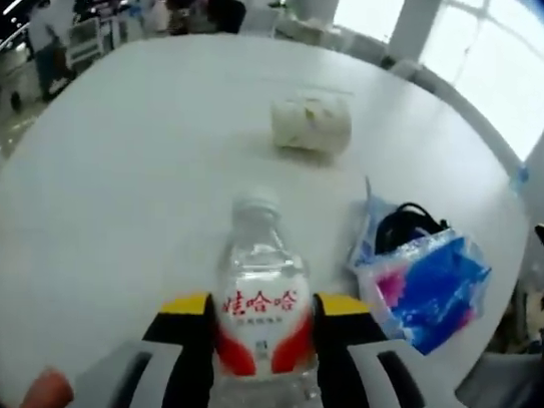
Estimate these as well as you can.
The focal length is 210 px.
Input: Has the point at (255, 338) got more than 6 inches of space between it and the camera? Return a boolean.
Output: false
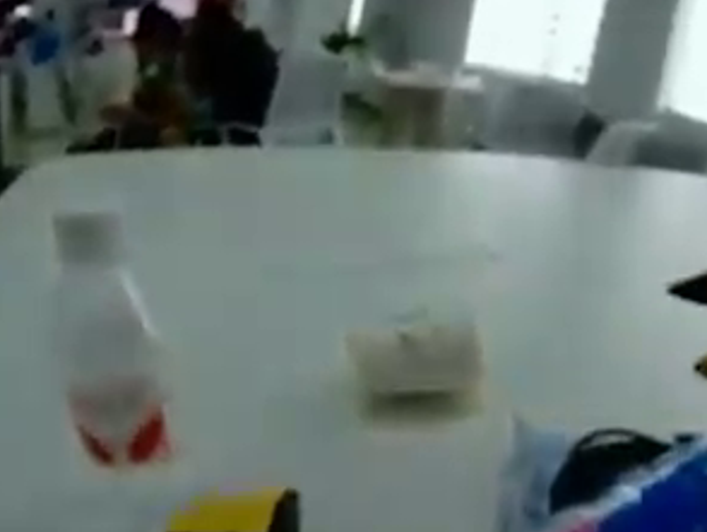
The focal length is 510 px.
Input: Has the point at (422, 75) got more than 70 inches of space between it and the camera? Return a boolean.
Output: true
